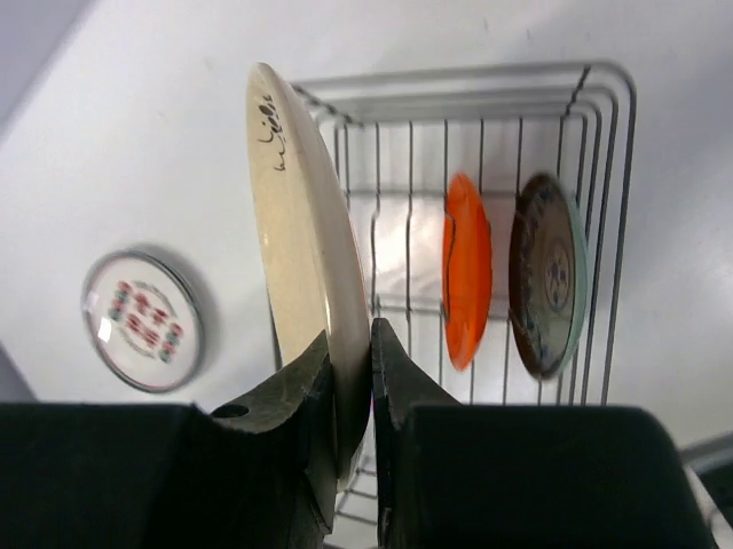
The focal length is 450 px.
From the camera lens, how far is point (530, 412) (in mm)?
34

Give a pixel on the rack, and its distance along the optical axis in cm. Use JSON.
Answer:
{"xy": [596, 172], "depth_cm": 36.2}

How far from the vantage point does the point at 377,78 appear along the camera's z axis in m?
0.404

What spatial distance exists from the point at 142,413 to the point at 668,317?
425 mm

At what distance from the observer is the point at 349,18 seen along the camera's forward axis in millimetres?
400

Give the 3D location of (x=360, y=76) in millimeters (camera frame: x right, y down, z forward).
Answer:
(-15, -178, 409)

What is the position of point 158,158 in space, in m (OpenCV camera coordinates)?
(-0.247, -0.128, 0.505)

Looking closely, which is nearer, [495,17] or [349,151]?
[495,17]

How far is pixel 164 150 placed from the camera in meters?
0.500

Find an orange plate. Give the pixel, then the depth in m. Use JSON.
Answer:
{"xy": [466, 269], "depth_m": 0.326}

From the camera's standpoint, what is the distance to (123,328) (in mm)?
586

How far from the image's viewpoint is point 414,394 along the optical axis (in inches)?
3.32

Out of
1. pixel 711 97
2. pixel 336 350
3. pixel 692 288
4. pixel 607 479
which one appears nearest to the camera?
pixel 607 479

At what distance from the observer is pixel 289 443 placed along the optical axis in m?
0.061

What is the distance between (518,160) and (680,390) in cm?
24.0

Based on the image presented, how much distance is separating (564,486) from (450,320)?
32.5 centimetres

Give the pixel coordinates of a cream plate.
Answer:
(300,240)

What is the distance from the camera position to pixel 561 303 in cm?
27.9

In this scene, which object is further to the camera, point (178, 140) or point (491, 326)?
point (178, 140)

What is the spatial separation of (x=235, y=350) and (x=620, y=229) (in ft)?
1.385
